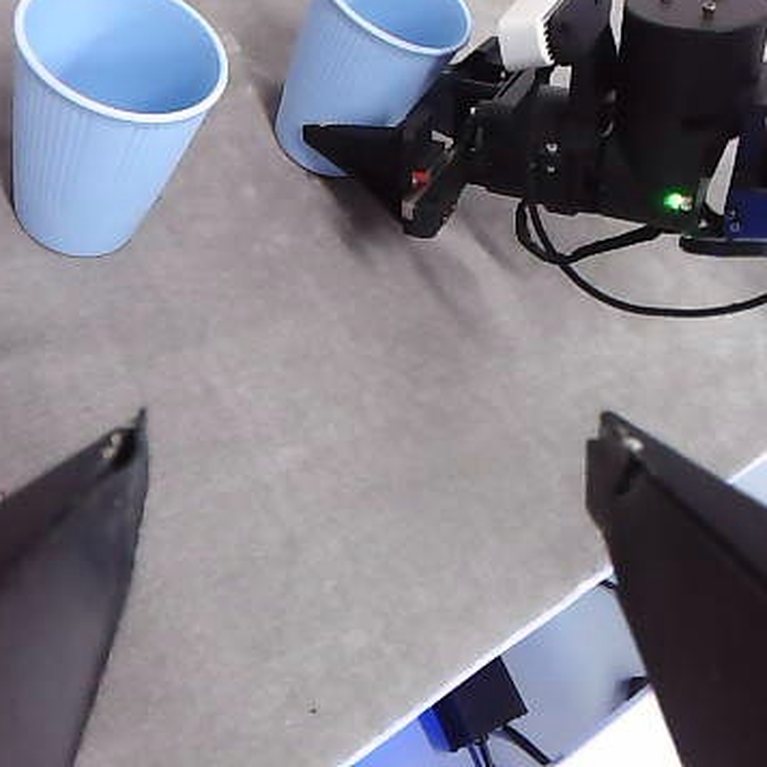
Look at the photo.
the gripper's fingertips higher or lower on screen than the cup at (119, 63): Lower
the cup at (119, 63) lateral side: Left
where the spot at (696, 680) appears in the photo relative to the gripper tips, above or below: Below
